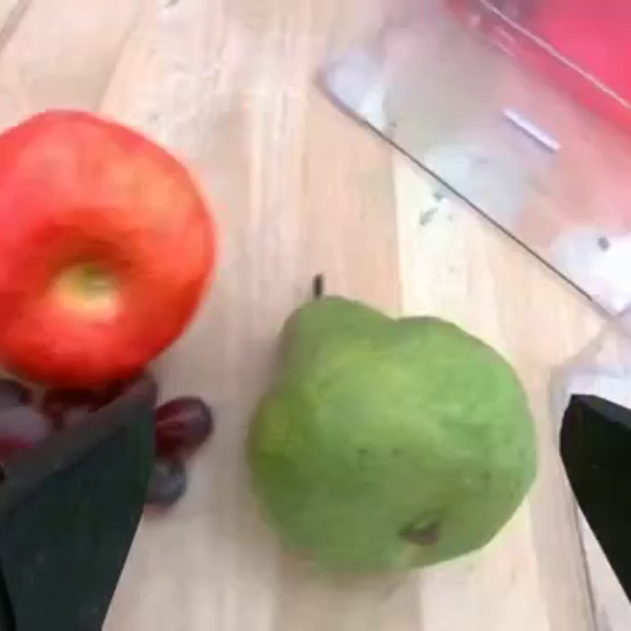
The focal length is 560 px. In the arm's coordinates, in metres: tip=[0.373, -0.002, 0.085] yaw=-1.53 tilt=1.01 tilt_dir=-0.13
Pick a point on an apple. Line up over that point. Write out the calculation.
Apple: at (76, 246)
Going straight down, the gripper lands at: (313, 466)
Offset right in the image ≈ -0.064 m
Offset up in the image ≈ 0.047 m
Image right, in the arm's axes = (cos(yaw), sin(yaw)) = (cos(-1.53), sin(-1.53)) = (0.041, -0.999)
Image up, in the arm's axes = (-sin(yaw), cos(yaw)) = (0.999, 0.041)
Move = offset right · image right + offset up · image up = -0.064 · (0.041, -0.999) + 0.047 · (0.999, 0.041) = (0.044, 0.066) m
New position = tip + move = (0.373, -0.002) + (0.044, 0.066) = (0.417, 0.064) m
Distance to move = √(0.044² + 0.066²) = 0.079 m
Lined up before moving (within 0.02 m)? 0.079 ≥ 0.02, so no
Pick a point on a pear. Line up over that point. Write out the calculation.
Pear: at (391, 435)
Going straight down, the gripper lands at: (313, 466)
Offset right in the image ≈ 0.015 m
Offset up in the image ≈ 0.004 m
Image right, in the arm's axes = (cos(yaw), sin(yaw)) = (cos(-1.53), sin(-1.53)) = (0.041, -0.999)
Image up, in the arm's axes = (-sin(yaw), cos(yaw)) = (0.999, 0.041)
Move = offset right · image right + offset up · image up = 0.015 · (0.041, -0.999) + 0.004 · (0.999, 0.041) = (0.005, -0.015) m
New position = tip + move = (0.373, -0.002) + (0.005, -0.015) = (0.378, -0.017) m
Distance to move = √(0.005² + (-0.015)²) = 0.016 m
Lined up before moving (within 0.02 m)? 0.016 < 0.02, so yes
